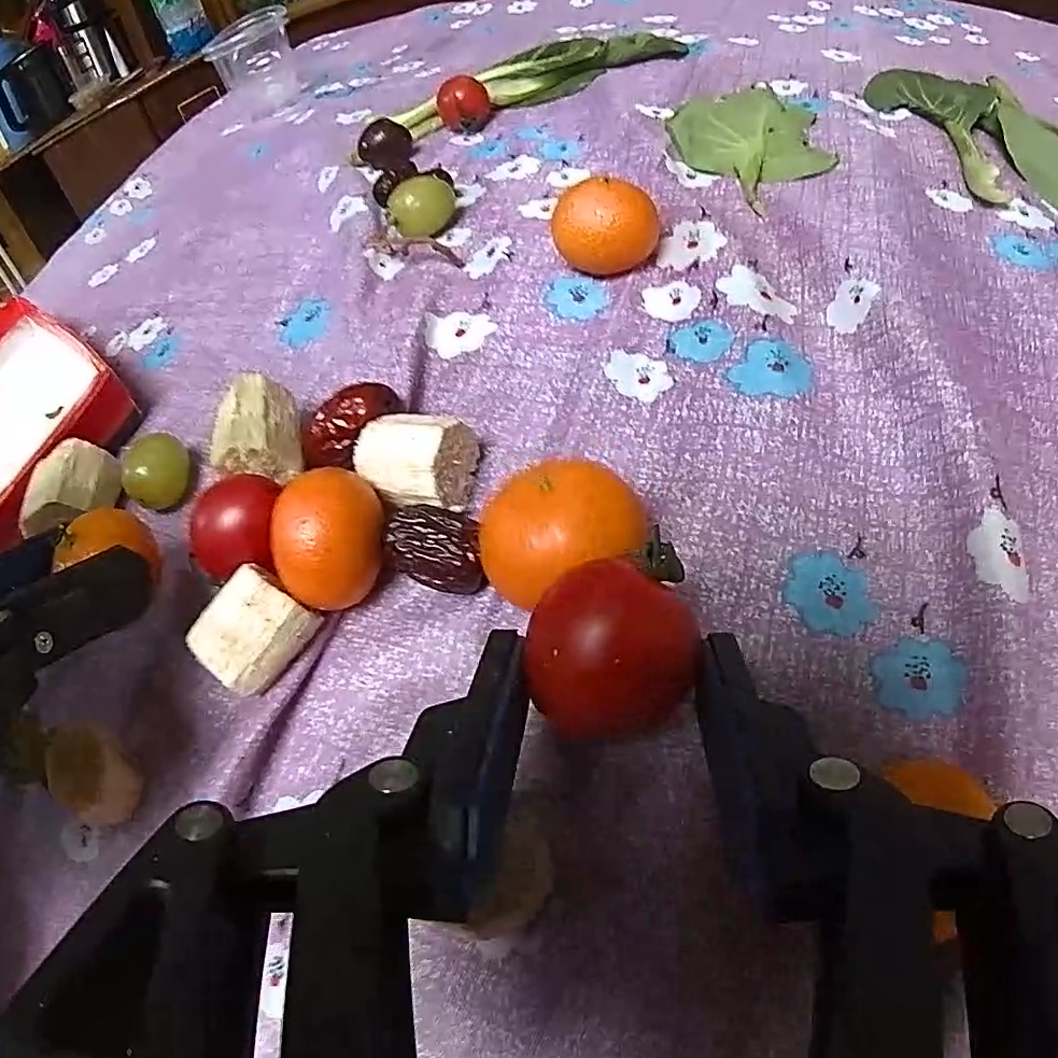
So how far away from us is the small green leaf scrap at [748, 135] in this picture? Answer in millimetres. Format: JSON
=> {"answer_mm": 258}
How much jaw opening does the red tomato at [610, 640] require? Answer in millimetres. Format: JSON
=> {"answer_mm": 30}
Measure the width of the orange at [604, 227] from the image. Answer in millimetres. Format: JSON
=> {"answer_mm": 36}
What's the camera depth reading for the orange at [604, 227]? Answer in millimetres. Format: JSON
=> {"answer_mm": 204}
Estimate how far the orange at [604, 227] lies from the red tomato at [610, 640] in the physical scene. Answer in millimetres. Format: JSON
=> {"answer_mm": 146}
